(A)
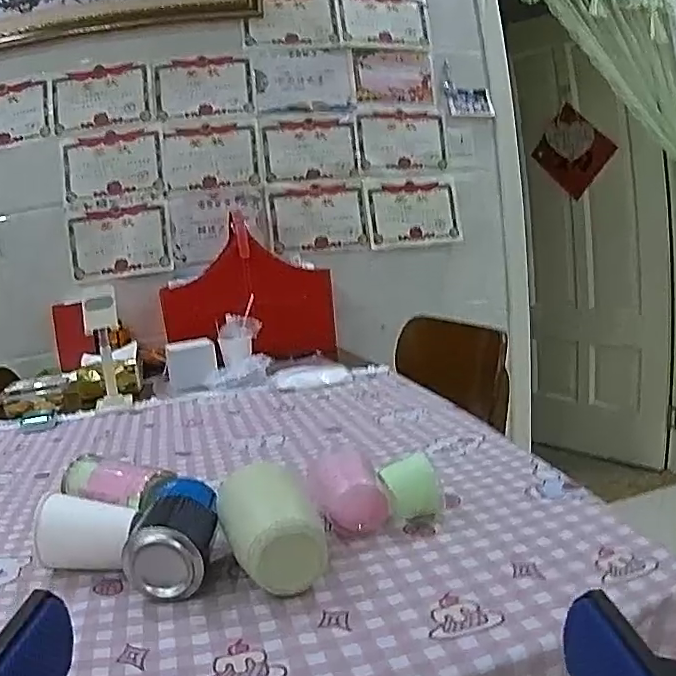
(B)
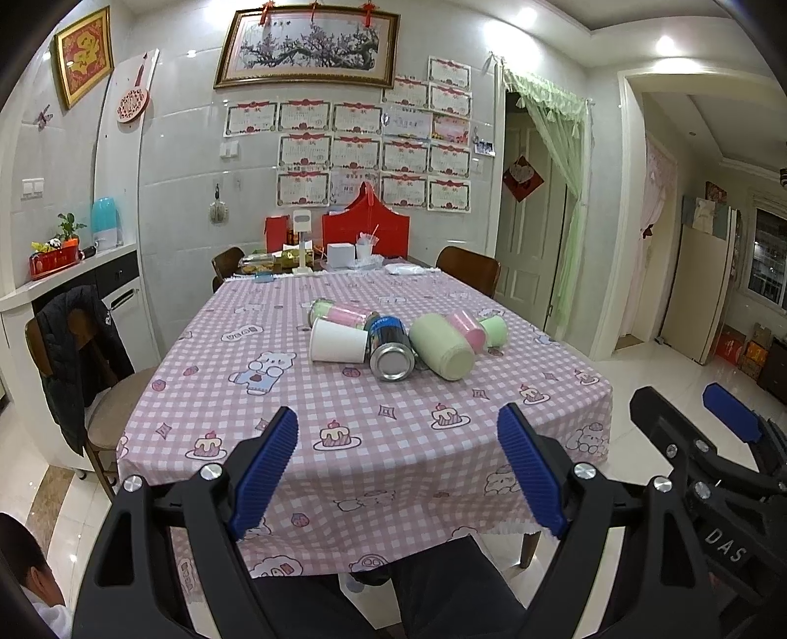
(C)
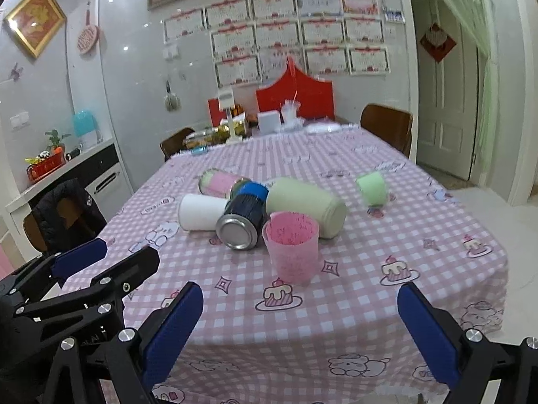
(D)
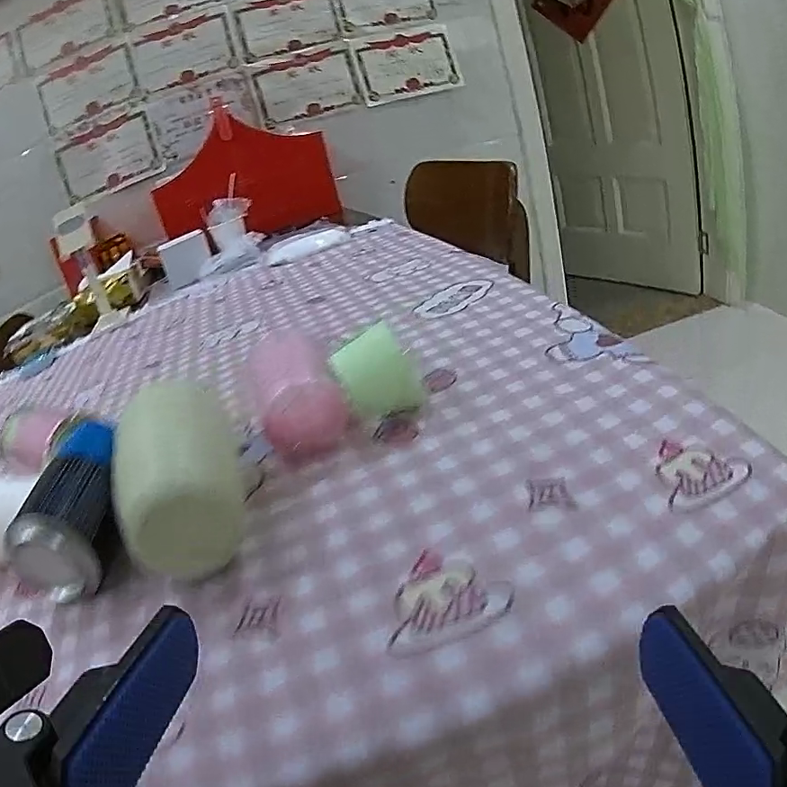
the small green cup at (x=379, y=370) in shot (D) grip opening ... 4.8 centimetres
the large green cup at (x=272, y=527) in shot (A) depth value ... 43.6 centimetres
